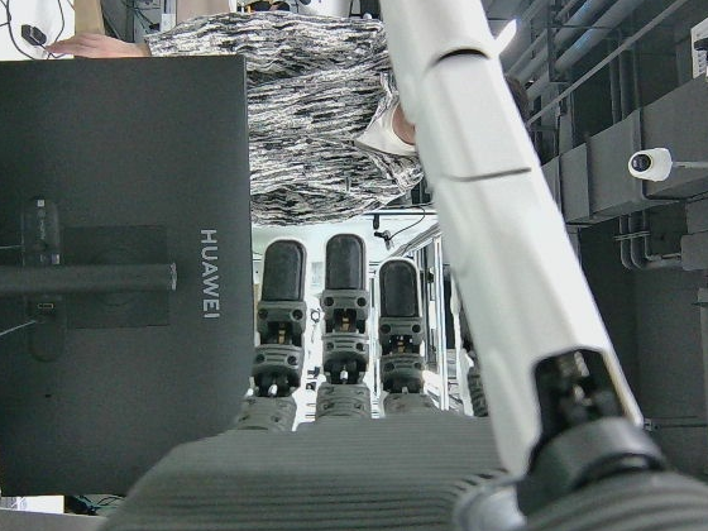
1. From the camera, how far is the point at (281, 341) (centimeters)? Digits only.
22.2
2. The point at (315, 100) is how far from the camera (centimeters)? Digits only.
126.9
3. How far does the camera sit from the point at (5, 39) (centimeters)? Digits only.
95.7
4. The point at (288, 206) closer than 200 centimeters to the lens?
yes
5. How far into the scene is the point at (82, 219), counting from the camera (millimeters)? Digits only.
705
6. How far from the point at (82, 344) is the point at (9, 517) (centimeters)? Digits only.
28.5
